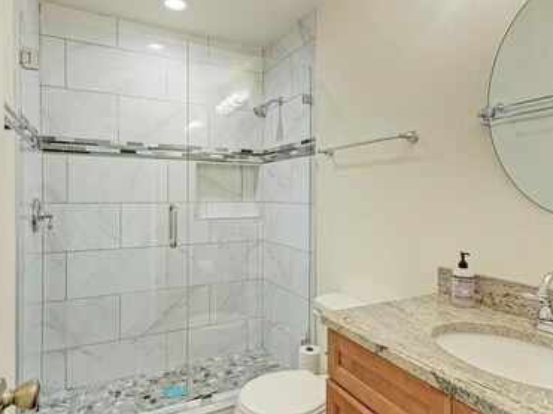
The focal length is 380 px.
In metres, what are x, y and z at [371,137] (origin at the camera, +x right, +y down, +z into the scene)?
(0.46, -0.34, 1.85)

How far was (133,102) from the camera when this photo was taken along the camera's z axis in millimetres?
2576

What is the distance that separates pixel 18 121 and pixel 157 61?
118 centimetres

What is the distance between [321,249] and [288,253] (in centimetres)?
45

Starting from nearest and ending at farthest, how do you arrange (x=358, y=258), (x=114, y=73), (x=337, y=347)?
(x=337, y=347) → (x=358, y=258) → (x=114, y=73)

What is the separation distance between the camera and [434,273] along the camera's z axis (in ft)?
4.97

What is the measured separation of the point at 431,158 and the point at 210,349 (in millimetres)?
2144

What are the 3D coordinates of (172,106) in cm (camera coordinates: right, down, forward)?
(-73, -71, 269)

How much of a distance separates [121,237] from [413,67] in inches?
81.2

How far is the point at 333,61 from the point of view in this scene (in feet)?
6.98

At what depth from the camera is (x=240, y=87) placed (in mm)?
2900

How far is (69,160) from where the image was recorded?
2.42 meters

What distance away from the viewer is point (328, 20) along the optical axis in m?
2.15

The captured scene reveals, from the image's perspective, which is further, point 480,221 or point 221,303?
point 221,303

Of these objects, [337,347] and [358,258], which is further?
[358,258]

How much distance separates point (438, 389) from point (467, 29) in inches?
48.9

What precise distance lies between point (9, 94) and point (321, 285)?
1.75 metres

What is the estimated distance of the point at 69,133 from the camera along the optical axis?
94.8 inches

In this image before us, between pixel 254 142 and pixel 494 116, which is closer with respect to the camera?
pixel 494 116

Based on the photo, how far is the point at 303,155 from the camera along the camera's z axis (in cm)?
245

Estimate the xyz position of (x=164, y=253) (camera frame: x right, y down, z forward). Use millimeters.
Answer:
(-791, 330, 2744)

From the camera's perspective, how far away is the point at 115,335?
2.59 metres

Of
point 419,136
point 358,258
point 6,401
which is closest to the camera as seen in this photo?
point 6,401
